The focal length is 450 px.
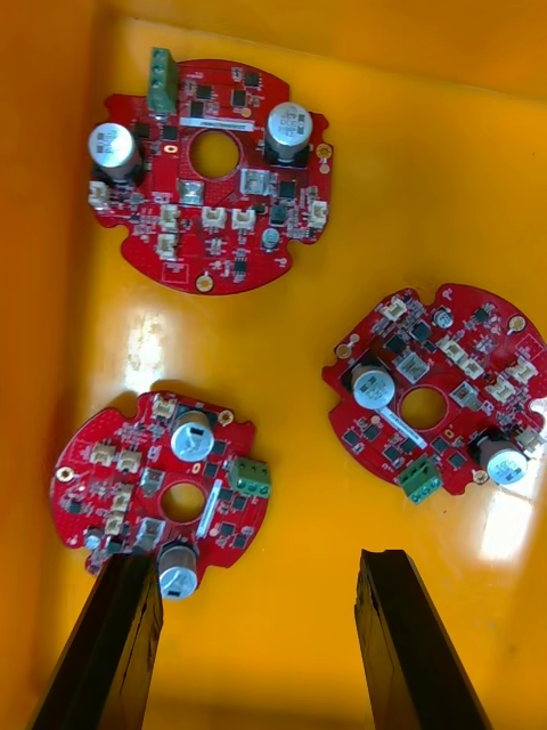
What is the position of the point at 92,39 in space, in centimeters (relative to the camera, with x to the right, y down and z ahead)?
(-6.4, -11.9, 16.7)

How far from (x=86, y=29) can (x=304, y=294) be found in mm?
128

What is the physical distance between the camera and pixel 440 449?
19.2cm

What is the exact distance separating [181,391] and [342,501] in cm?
8.8

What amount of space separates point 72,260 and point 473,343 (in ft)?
0.54

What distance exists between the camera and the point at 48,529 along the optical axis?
199 mm

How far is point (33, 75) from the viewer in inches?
5.44

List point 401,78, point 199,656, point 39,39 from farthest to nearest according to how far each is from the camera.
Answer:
point 199,656
point 401,78
point 39,39

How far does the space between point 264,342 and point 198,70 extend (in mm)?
109

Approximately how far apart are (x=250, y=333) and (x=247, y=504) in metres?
0.08

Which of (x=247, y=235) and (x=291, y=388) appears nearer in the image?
(x=247, y=235)

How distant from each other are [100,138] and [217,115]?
0.151ft

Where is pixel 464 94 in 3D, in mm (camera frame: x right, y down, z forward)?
(80, -104, 177)

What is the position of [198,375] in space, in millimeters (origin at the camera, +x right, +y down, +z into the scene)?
(-27, 9, 191)

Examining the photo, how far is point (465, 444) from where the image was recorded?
192mm

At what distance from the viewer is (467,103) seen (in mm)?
177

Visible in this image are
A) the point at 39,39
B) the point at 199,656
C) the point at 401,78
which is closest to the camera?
the point at 39,39

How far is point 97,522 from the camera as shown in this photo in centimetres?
18.8

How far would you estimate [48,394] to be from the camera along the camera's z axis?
0.18 meters

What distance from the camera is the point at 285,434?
197 mm

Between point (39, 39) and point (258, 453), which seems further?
point (258, 453)

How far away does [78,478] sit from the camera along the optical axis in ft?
0.60

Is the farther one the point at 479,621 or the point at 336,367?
the point at 479,621
